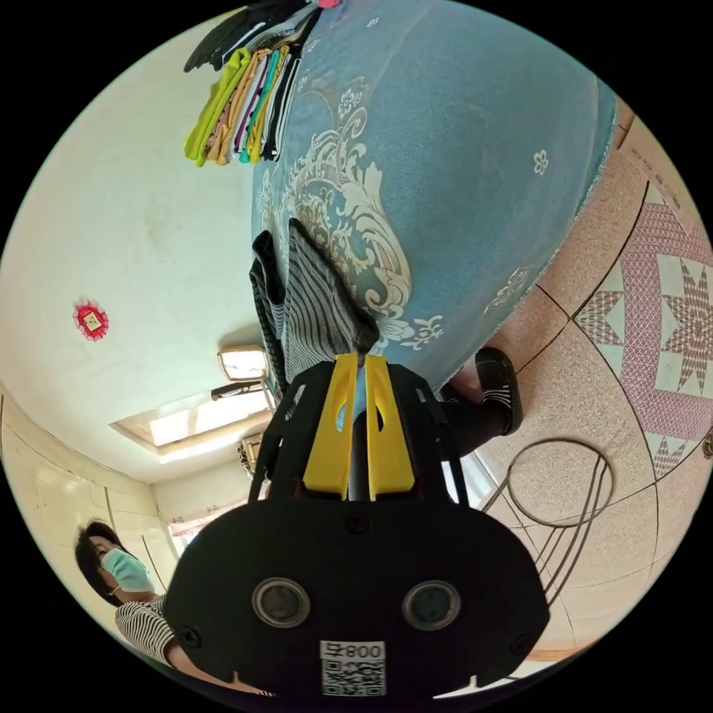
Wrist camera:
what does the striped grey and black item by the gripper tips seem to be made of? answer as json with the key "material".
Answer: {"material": "fabric"}
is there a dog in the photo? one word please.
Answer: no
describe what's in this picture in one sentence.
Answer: a black gripper with yellow fingers is near a striped piece of fabric on a blue floral-patterned cover, with a row of folded colorful clothes further along and a person in a face mask off to the side.
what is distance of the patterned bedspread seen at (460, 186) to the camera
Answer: Approximately 4.0 inches.
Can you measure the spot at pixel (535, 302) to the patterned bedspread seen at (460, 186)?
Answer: Approximately 21.9 inches.
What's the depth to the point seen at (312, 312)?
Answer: Approximately 13.3 inches.
